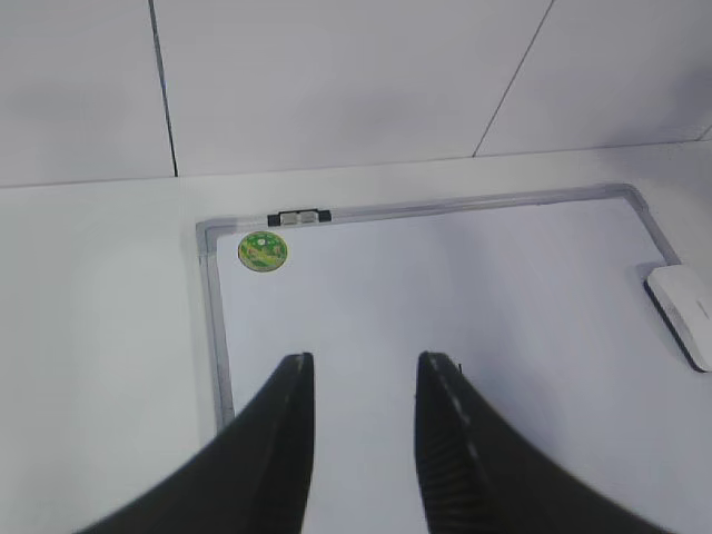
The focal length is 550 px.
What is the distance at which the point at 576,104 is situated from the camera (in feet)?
2.254

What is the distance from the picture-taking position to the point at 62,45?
456 mm

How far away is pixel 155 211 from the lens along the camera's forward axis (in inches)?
23.70

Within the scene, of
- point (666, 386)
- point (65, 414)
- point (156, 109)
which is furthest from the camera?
point (666, 386)

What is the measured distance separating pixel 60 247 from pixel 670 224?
741 mm

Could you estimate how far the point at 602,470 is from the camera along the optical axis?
1.765ft

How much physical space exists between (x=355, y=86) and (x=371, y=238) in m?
0.169

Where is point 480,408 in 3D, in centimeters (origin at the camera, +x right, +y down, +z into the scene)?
(2.1, 2.7, 9.3)

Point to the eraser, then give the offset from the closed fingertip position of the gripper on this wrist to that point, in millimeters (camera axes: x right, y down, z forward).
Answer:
[680, 312], offset (369, 37, 513)

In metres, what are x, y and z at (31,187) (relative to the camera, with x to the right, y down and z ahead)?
(-0.346, -0.065, 0.589)

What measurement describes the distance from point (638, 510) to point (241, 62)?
0.563 meters

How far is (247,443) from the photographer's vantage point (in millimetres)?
81

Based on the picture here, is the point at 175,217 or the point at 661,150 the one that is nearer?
the point at 175,217

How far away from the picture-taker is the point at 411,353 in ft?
1.854

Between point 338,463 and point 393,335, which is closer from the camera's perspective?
point 338,463

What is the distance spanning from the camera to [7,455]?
0.454 metres

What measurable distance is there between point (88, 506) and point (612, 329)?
0.551 metres

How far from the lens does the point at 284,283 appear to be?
0.580 meters
